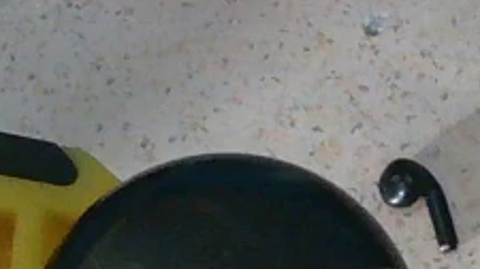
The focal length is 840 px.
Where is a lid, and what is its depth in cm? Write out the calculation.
Location: (205, 231)
Opposite edges: (67, 234), (381, 227)
Size in the image = sqrt((381 - 67)^2 + (234 - 227)^2) = 314 px
Actual size ≈ 3.9 cm
Distance = focal length * actual size / size in the image = 840 * 3.9 / 314 = 10.4 cm
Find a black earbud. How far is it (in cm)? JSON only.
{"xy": [404, 182], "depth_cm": 25.8}
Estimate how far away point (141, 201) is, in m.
0.102
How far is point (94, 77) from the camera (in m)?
0.315
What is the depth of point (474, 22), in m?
0.279
